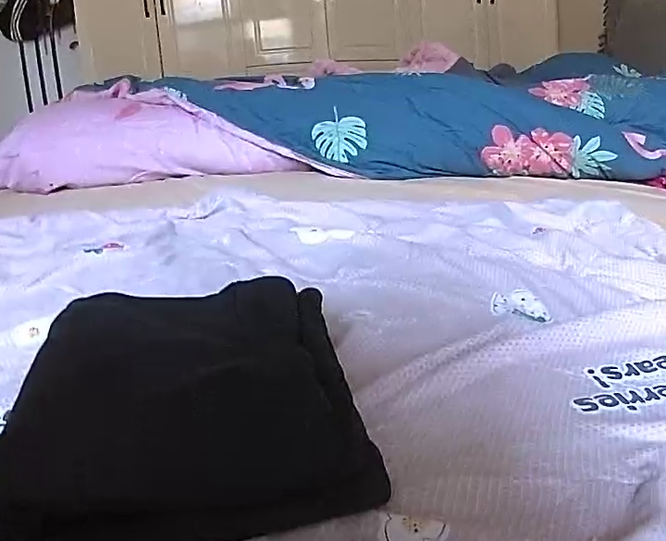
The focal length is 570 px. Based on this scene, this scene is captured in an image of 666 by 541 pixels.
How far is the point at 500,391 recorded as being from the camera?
0.37m

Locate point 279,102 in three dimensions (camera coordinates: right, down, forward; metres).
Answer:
(-0.107, -0.368, 1.191)

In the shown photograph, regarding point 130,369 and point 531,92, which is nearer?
point 130,369

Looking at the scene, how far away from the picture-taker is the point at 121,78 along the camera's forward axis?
147.9 centimetres

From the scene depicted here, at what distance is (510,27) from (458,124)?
6.726 ft

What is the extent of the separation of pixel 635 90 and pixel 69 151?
4.393 ft

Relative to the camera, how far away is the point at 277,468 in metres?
0.26

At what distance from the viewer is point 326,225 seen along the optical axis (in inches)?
27.92

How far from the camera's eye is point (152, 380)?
29.5cm

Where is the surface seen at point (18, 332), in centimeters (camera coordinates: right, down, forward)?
(-29.9, 4.8, 48.1)

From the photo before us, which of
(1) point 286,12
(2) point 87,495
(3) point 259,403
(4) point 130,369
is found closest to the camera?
(2) point 87,495

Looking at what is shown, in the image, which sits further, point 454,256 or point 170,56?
point 170,56

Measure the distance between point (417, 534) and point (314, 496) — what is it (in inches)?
2.10

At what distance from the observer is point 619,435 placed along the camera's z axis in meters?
0.32

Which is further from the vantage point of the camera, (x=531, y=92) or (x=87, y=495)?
(x=531, y=92)

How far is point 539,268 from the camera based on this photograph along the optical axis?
0.58m

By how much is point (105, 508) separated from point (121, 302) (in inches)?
8.28

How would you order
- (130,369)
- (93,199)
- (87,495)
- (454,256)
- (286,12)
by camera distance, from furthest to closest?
(286,12), (93,199), (454,256), (130,369), (87,495)

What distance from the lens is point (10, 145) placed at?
4.119 ft

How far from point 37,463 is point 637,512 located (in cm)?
31.2

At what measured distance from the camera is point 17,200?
121.2 cm

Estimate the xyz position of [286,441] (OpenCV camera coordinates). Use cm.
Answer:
(-2.2, 8.1, 26.1)

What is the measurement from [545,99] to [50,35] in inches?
119.05
